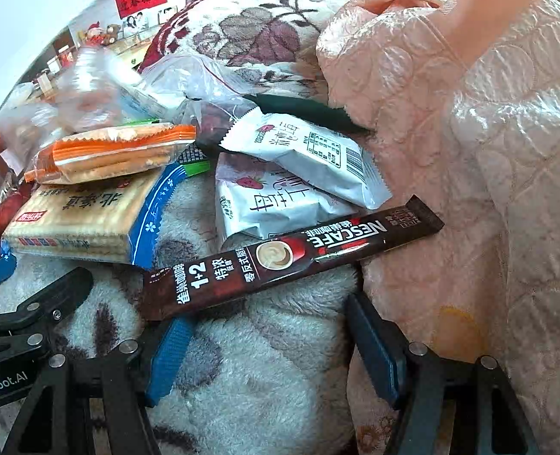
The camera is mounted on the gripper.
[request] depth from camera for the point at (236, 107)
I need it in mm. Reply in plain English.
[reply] From the viewpoint of this photo, the point at (236, 107) is 137 millimeters away.
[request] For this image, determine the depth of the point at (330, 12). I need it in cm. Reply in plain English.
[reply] Relative to the camera, the point at (330, 12) sits at a depth of 29.4 centimeters.
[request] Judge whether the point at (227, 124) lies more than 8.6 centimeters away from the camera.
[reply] yes
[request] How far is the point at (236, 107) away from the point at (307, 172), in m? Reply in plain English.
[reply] The segment joining the point at (236, 107) and the point at (307, 172) has a length of 0.059 meters.
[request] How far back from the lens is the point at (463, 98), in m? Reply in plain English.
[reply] From the lens, the point at (463, 98) is about 0.090 meters away.
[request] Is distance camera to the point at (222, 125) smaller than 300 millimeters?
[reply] yes
